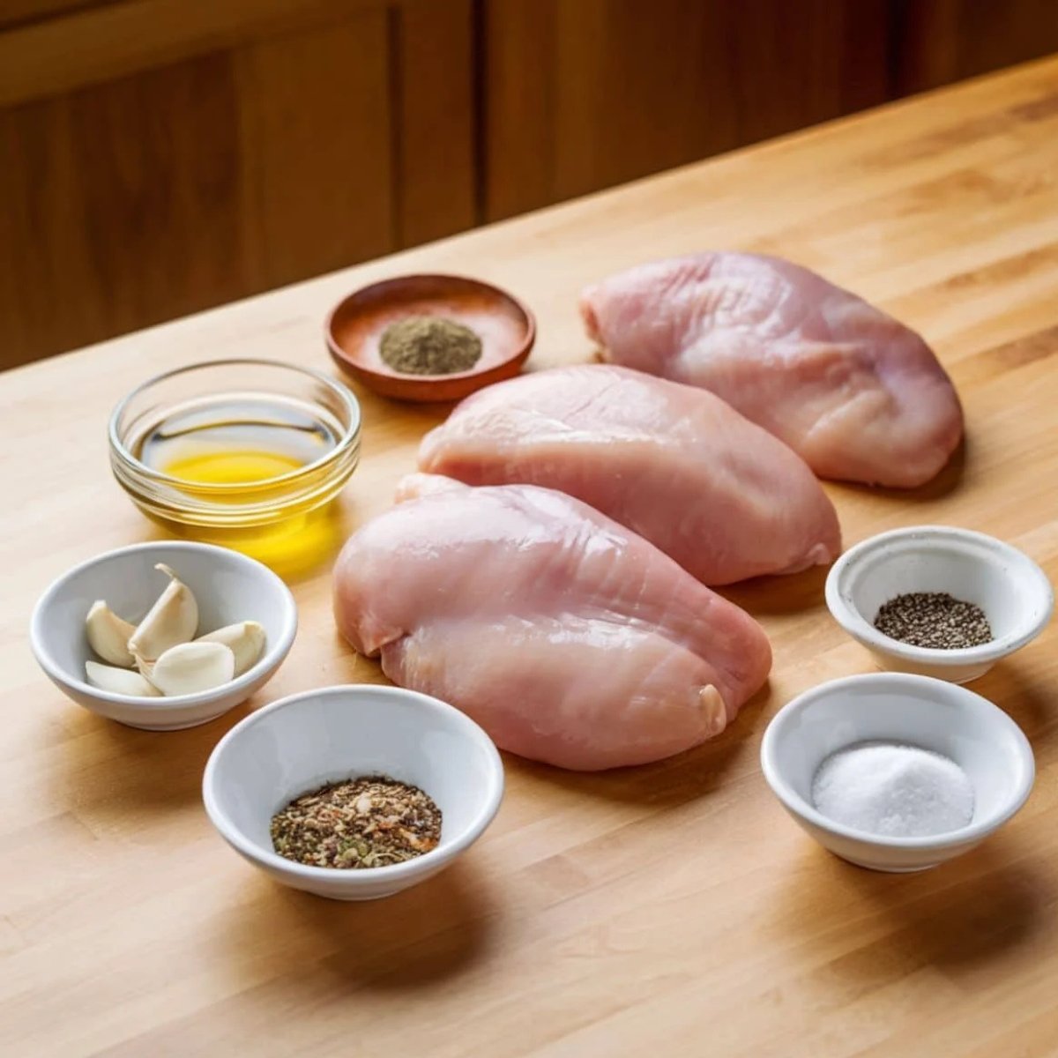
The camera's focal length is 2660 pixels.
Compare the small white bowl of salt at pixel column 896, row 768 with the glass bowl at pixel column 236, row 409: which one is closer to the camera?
The small white bowl of salt is in front.

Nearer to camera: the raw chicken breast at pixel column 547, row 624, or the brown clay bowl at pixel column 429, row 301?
The raw chicken breast is closer to the camera.

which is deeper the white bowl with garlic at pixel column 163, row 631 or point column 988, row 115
That would be point column 988, row 115.

